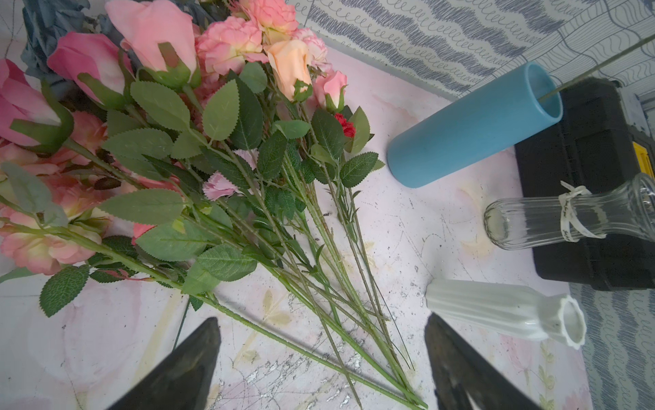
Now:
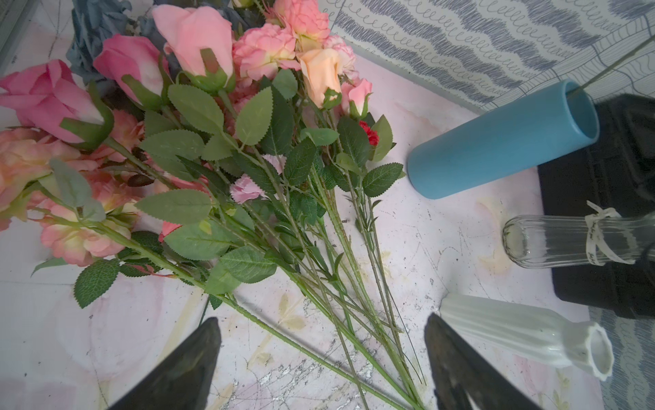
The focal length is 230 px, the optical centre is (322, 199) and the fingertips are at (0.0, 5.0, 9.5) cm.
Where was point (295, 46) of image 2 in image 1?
[262, 39]
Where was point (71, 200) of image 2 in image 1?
[29, 206]
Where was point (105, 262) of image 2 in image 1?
[74, 268]
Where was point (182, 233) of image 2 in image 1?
[154, 235]
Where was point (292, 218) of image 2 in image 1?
[269, 212]
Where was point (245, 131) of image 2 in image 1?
[212, 126]
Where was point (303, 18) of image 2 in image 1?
[268, 10]
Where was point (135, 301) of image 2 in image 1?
[112, 308]
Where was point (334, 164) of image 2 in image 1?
[309, 157]
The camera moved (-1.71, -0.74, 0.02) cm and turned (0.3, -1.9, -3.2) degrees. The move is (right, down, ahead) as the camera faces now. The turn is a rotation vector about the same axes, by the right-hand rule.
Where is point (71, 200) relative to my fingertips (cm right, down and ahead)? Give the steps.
Match in image 1: (29, 206)
Lens distortion: small
With the camera's turn undone = (29, 206) rotated by (-0.3, 1.9, 3.2) degrees = (48, 191)
Parallax in x = 48 - 71 = -23 px
Pixels from centre = 48 - 322 = -274 px
Depth = (focal length · move right - pixels from centre · move ahead) / parallax = (230 · (-1.71) - (-274) · 0.02) / (-23) = (-393.3 - (-5.48)) / (-23) = -387.82 / (-23) = 16.9 cm
Right of the camera ≈ -18.6 cm
Down from the camera ≈ 0.1 cm
Offset = (right, down, depth) - fingertips = (-18.6, 0.1, 16.9) - (0.0, 5.0, 9.5) = (-18.6, -4.9, 7.4) cm
Between the fingers? no
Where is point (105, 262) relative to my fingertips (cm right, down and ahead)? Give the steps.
Match in image 1: (74, 268)
Lens distortion: small
With the camera's turn undone = (74, 268) rotated by (-0.3, 1.9, 3.2) degrees = (86, 254)
Parallax in x = 86 - 105 = -19 px
Pixels from centre = 86 - 322 = -236 px
Depth = (focal length · move right - pixels from centre · move ahead) / parallax = (230 · (-1.71) - (-236) · 0.02) / (-19) = (-393.3 - (-4.72)) / (-19) = -388.58 / (-19) = 20.5 cm
Right of the camera ≈ -19.5 cm
Down from the camera ≈ 5.3 cm
Offset = (right, down, depth) - fingertips = (-19.5, 5.3, 20.5) - (0.0, 5.0, 9.5) = (-19.5, 0.3, 11.0) cm
Between the fingers? no
